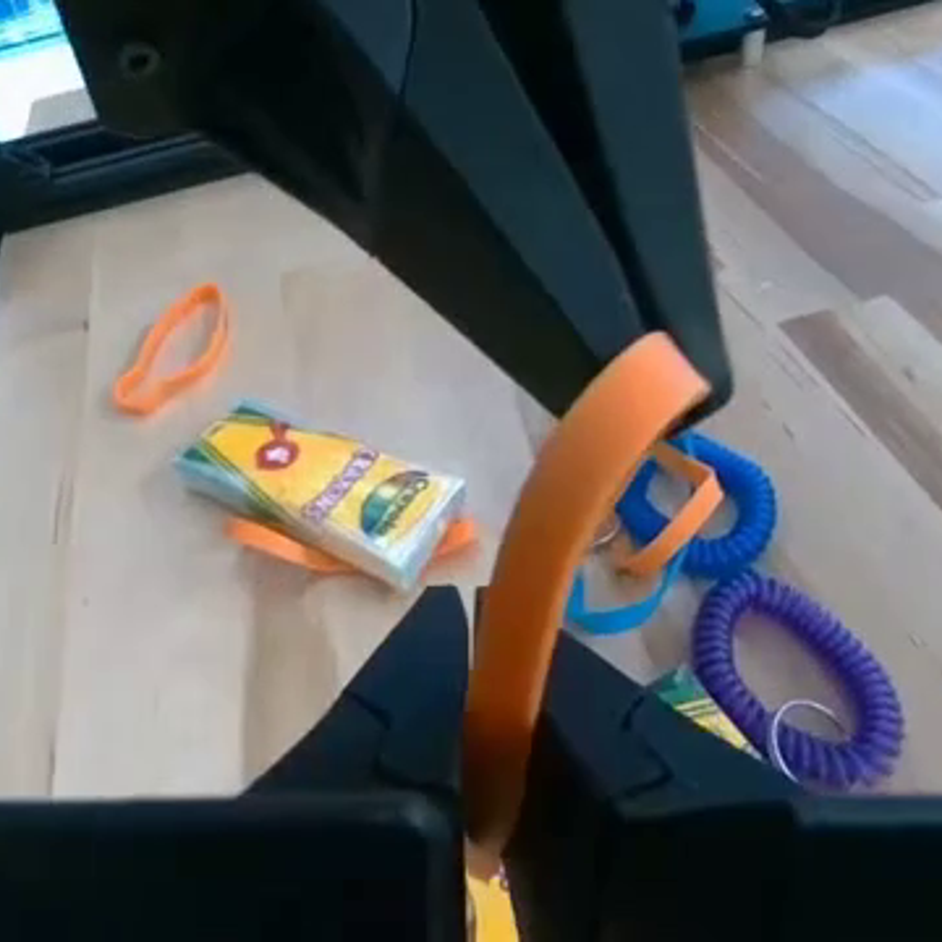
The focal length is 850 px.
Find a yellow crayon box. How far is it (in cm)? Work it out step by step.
Location: (323, 490)
Edges: (293, 541), (338, 435)
Apparent size = √((338 − 293)² + (541 − 435)²) = 115 px
Real size ≈ 3.9 cm
Depth = focal length × real size ÷ apparent size = 850 × 3.9 ÷ 115 = 28.8 cm
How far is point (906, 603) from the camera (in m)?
0.227
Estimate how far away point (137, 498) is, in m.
0.301
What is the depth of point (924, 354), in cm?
29.0
